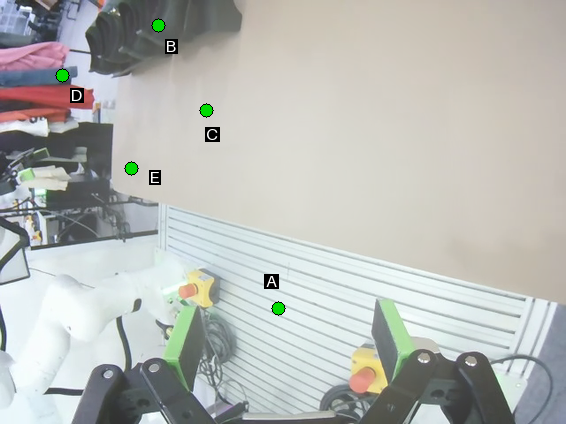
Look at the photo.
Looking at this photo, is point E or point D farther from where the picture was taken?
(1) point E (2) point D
(2) point D
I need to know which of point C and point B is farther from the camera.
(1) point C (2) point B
(1) point C
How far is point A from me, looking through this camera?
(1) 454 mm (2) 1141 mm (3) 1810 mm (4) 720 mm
(4) 720 mm
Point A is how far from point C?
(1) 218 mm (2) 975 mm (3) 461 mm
(3) 461 mm
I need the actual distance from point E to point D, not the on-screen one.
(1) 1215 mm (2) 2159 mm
(1) 1215 mm
